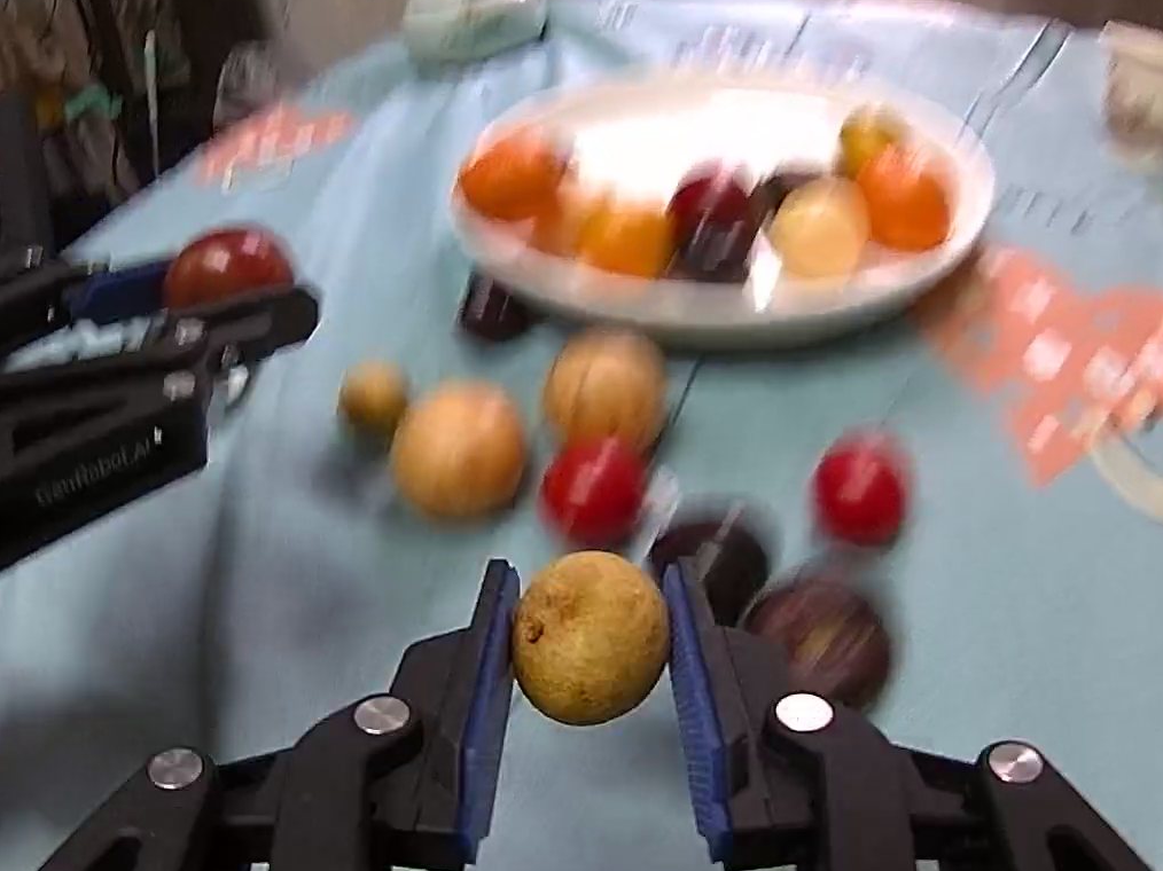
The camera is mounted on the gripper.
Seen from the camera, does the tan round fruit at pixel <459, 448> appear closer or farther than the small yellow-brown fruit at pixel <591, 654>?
farther
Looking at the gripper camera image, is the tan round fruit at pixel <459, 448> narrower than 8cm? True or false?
true
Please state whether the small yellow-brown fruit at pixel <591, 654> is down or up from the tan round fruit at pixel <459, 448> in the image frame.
down
